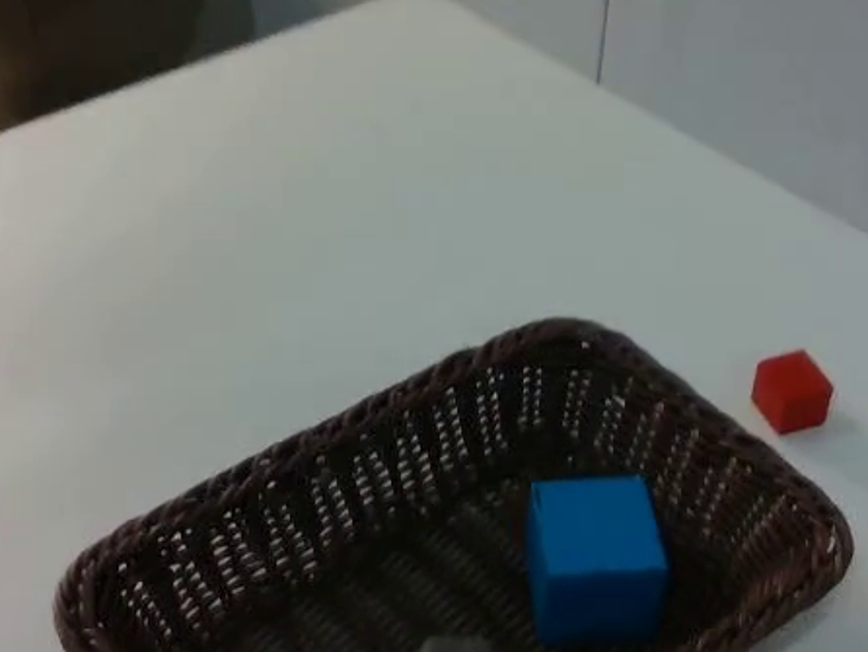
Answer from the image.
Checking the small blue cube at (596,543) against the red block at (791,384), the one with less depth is the small blue cube.
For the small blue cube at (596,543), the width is 5.8 centimetres.
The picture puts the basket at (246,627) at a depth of 52.1 centimetres.
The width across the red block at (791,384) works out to 4.1 centimetres.
